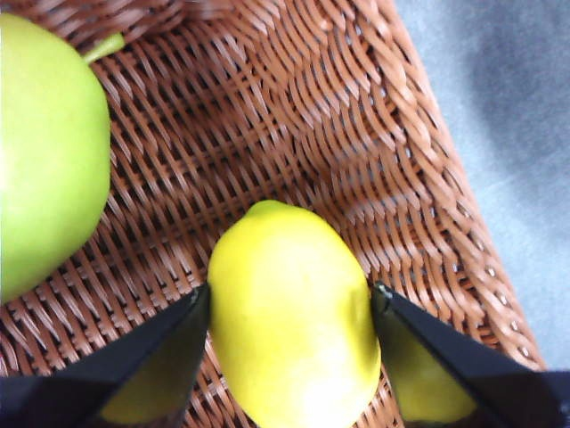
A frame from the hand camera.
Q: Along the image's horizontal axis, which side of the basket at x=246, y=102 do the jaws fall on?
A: Right
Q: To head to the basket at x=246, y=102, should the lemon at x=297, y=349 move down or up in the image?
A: Up
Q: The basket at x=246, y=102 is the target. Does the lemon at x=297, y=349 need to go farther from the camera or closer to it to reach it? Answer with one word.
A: Farther
